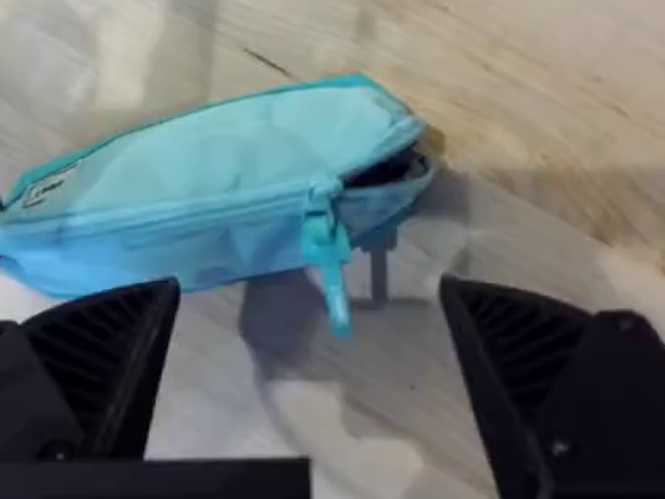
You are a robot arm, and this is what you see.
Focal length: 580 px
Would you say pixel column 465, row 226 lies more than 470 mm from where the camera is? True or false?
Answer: false
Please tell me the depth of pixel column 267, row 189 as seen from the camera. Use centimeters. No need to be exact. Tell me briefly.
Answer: The range from the camera to pixel column 267, row 189 is 22 cm.
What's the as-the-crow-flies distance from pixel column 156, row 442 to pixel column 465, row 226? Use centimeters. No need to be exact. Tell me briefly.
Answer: Measured point to point, pixel column 156, row 442 and pixel column 465, row 226 are 21 cm apart.
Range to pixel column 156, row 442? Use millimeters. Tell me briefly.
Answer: The depth of pixel column 156, row 442 is 328 mm.
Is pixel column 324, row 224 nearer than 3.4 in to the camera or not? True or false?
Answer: false
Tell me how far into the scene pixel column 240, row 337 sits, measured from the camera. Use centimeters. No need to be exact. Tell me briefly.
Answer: The distance between the lens and pixel column 240, row 337 is 32 cm.
